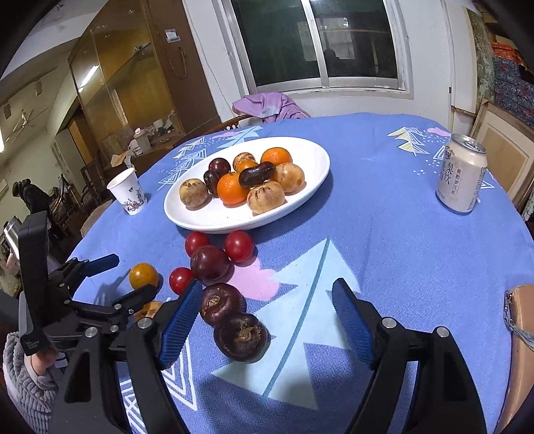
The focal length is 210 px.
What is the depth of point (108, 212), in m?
0.41
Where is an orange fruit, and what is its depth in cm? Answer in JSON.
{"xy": [230, 192], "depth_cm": 26.1}
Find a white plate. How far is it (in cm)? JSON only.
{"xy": [216, 217], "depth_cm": 27.0}
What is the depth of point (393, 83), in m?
0.92
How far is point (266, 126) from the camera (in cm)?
53.0
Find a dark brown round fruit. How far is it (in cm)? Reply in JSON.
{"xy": [242, 338], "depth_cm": 13.6}
